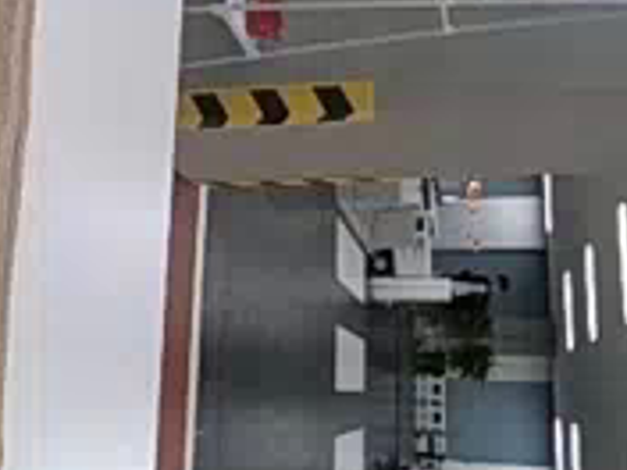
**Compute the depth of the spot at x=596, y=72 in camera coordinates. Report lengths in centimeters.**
212.7 cm

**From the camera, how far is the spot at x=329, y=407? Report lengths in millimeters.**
6197 mm

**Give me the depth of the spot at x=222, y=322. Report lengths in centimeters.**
358.8 cm

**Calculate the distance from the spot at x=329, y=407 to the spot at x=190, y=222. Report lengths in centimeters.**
343.9 cm

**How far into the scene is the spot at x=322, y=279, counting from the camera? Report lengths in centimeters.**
609.7 cm

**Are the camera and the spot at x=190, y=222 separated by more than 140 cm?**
Yes

